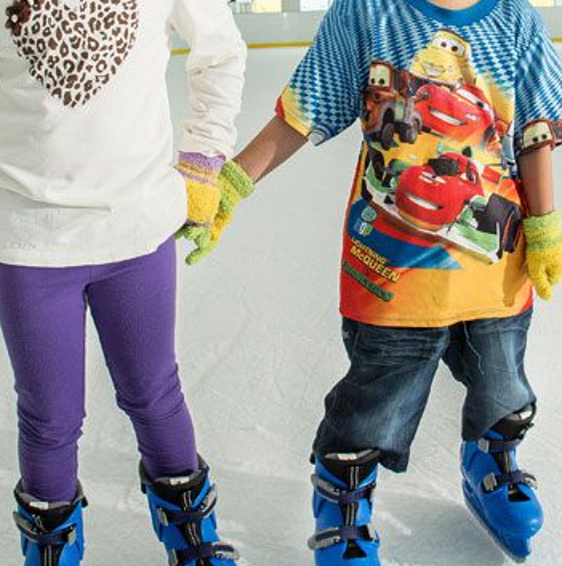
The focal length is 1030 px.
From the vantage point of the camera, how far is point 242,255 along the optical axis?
3.15 m

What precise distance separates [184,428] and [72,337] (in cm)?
21

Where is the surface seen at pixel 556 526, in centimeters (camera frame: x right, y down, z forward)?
(40, 35, 155)

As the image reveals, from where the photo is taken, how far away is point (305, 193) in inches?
163

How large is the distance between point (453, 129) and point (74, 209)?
1.52 ft

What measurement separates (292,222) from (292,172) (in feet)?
3.49

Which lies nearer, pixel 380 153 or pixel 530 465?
pixel 380 153

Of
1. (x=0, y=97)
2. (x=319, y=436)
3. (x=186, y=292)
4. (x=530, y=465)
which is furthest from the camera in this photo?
(x=186, y=292)

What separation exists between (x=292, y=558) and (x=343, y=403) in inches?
10.7

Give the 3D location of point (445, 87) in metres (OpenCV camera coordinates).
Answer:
(0.20, -0.24, 1.24)

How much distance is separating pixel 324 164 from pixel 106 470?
3.29 meters

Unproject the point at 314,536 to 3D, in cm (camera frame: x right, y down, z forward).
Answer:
(4, 33, 139)

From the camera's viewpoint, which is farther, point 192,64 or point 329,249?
point 329,249

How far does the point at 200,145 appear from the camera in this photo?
1.26m

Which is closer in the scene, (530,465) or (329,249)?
(530,465)

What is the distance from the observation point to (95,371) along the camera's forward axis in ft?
7.28

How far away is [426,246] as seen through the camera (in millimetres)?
1259

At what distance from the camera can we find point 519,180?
1349 millimetres

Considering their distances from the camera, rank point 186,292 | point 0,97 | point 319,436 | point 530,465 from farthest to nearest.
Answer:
point 186,292 > point 530,465 > point 319,436 > point 0,97

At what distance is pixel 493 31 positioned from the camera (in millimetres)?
1255

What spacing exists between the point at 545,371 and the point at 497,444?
0.72 m

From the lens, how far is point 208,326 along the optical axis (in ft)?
8.13

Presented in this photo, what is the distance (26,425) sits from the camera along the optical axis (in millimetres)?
1291
